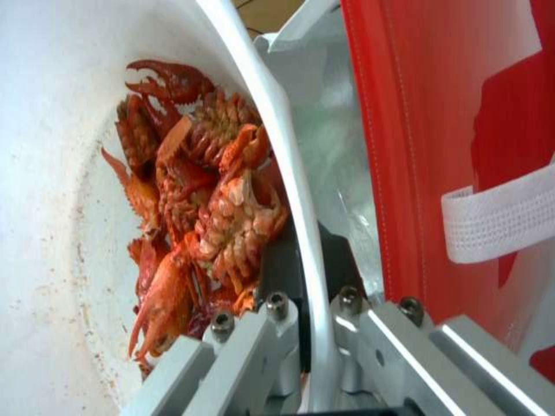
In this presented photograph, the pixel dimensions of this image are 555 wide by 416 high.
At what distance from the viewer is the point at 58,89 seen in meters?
0.176

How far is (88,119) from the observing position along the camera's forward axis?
18.9 cm

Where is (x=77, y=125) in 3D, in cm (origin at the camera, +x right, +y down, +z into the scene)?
(-13.4, -4.2, 18.8)

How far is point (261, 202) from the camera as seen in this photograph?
5.42 inches

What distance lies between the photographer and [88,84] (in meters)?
0.178

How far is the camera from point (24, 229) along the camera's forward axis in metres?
0.188

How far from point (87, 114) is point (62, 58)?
0.028 meters

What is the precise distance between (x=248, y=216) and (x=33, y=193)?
0.158 m

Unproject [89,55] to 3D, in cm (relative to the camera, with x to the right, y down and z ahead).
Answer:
(-11.4, -6.9, 17.0)

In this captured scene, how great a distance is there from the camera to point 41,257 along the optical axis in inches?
7.63

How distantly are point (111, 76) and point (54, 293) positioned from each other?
12.1 cm

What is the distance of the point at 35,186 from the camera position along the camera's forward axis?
18.7 centimetres

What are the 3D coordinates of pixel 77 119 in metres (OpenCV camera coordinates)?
(-0.133, -0.044, 0.186)

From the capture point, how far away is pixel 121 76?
179 mm

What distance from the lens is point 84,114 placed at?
0.186 m
